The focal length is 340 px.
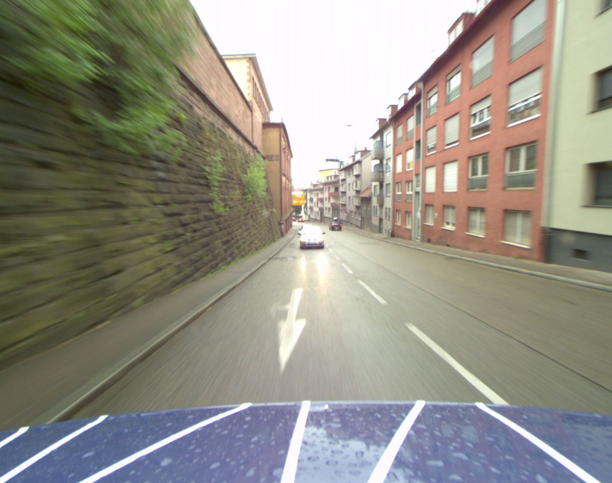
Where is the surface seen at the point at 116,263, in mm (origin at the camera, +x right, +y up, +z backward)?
(-3303, -377, -5918)

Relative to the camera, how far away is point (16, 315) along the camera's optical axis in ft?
12.5

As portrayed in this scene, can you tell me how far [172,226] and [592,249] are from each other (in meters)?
12.4

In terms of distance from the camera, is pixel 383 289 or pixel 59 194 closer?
pixel 59 194

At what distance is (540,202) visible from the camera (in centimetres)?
1278

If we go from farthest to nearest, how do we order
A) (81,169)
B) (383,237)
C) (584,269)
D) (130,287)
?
(383,237) > (584,269) > (130,287) > (81,169)

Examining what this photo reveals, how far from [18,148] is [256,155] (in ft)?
84.2

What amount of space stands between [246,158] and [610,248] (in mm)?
19496

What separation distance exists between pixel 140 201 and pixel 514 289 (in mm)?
9453

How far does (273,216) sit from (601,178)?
2614 centimetres

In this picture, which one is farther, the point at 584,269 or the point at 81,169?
the point at 584,269

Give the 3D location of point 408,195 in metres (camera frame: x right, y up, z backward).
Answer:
(9.28, 4.23, -30.56)

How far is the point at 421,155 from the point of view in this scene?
90.2ft

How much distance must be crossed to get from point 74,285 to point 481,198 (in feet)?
57.8

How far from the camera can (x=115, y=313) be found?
575 centimetres

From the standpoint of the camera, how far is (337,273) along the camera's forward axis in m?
12.4

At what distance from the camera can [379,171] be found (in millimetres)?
40942

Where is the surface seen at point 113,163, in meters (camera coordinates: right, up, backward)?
(-3.67, 1.50, -6.42)

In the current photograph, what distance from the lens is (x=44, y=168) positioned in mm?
4656

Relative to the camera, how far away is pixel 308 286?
32.8 feet

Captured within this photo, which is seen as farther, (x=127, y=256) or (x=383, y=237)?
(x=383, y=237)

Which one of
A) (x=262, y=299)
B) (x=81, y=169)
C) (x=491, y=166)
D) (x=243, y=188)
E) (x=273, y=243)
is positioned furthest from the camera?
(x=273, y=243)

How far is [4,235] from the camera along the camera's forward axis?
384cm
